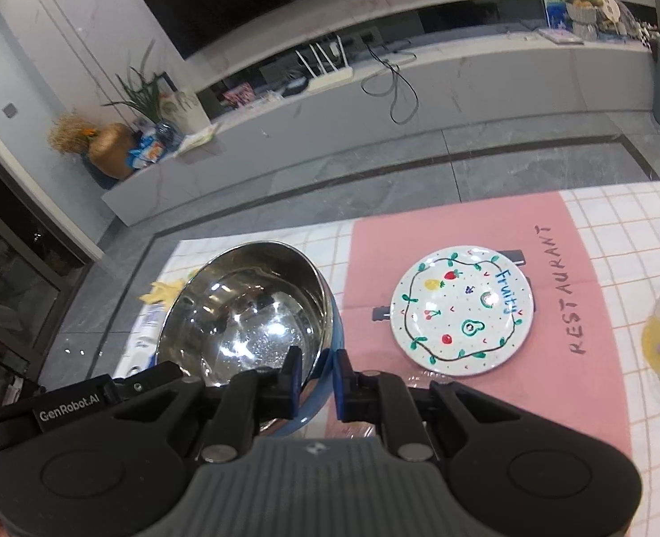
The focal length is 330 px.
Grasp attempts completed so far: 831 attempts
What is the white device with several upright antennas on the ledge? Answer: A Wi-Fi router.
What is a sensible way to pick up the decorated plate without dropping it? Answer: Grip its rim firmly, keeping it level.
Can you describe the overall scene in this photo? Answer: A black gripper reaches over a table with a checked cloth, where a shiny metal bowl and a colorfully patterned plate sit. Behind the table is a grey tiled floor and a long, low ledge holding a plant, a white router and other odds and ends.
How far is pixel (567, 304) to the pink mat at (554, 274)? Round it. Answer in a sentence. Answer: In the real scene, pixel (567, 304) and the pink mat at (554, 274) are separated by 0.04 m, point to point.
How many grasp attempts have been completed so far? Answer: So far, 831 grasp attempts have been completed.
